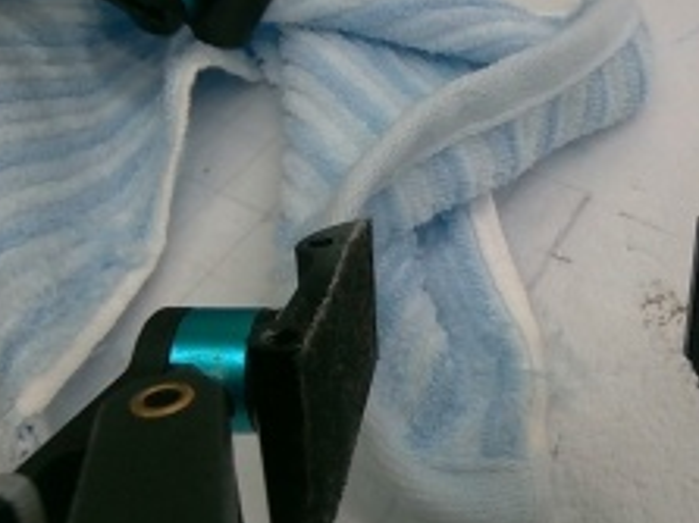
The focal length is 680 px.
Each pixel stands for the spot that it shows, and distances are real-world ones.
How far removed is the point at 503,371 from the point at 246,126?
122mm

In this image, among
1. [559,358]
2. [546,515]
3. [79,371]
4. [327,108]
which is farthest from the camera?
[327,108]

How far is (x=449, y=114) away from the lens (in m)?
0.167

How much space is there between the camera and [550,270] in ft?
0.552

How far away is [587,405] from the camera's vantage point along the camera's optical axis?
0.144 m

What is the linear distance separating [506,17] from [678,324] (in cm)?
10.7

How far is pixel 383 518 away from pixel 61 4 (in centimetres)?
20.2

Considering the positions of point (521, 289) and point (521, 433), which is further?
point (521, 289)

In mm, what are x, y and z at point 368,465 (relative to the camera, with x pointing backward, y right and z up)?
(-149, 5, -44)

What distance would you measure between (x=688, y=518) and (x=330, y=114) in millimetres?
140

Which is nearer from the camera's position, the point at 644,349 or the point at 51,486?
the point at 51,486

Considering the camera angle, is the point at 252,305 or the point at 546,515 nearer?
the point at 546,515

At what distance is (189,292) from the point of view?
0.189m

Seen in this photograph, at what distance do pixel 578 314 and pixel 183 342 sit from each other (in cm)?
10.7

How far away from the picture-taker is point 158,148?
217mm

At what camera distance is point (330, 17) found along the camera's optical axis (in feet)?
0.702

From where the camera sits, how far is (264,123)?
225 mm

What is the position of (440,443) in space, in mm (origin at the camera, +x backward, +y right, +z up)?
(-144, 20, -39)

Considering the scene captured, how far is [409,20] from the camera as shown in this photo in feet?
0.677

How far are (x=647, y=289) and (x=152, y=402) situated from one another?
12.7 centimetres

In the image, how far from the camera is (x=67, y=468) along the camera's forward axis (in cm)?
7.0

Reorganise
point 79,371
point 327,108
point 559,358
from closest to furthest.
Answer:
point 559,358 → point 79,371 → point 327,108

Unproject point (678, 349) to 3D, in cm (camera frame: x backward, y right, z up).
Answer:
(-14.7, 7.5, -2.0)
